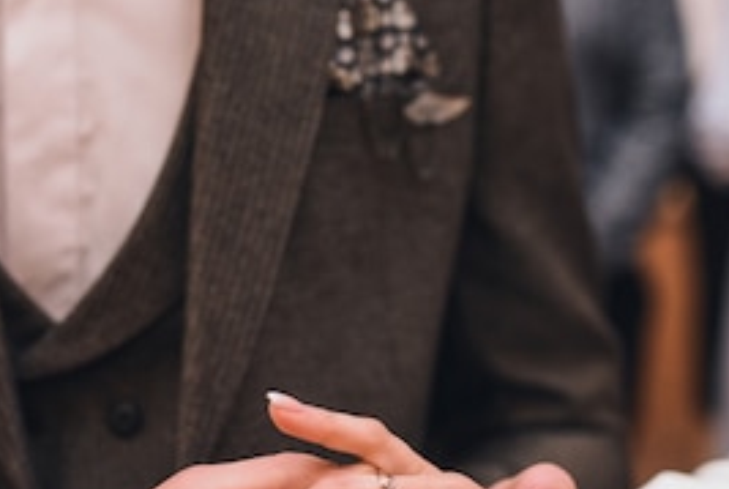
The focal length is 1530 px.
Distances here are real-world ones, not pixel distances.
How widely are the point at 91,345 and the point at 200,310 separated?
0.26ft

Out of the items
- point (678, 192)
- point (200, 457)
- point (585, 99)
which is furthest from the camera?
point (678, 192)

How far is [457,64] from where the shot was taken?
3.66 ft

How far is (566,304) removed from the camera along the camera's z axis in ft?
3.85

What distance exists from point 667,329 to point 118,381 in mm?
4606

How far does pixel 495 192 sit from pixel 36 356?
362mm

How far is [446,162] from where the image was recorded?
111 centimetres

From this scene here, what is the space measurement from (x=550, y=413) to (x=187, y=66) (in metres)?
0.38

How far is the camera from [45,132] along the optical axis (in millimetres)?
1060

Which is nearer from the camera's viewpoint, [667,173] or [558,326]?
[558,326]

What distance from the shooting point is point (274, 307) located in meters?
1.06

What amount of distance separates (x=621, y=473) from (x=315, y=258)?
0.33 metres

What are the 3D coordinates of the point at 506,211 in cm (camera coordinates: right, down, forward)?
(11, -2, 115)

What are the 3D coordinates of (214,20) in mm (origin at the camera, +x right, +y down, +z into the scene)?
(-103, -153, 1053)

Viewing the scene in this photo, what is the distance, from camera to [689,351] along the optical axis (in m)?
5.07

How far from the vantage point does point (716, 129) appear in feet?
8.38

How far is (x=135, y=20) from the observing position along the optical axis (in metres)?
1.09

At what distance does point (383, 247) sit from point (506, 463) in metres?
0.20

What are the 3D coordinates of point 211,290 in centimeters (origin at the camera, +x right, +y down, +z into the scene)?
(-10, 3, 102)

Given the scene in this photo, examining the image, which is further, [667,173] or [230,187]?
[667,173]

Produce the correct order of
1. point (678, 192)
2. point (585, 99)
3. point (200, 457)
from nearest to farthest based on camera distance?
point (200, 457)
point (585, 99)
point (678, 192)

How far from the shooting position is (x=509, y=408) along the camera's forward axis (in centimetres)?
119

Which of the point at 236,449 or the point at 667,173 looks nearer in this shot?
the point at 236,449
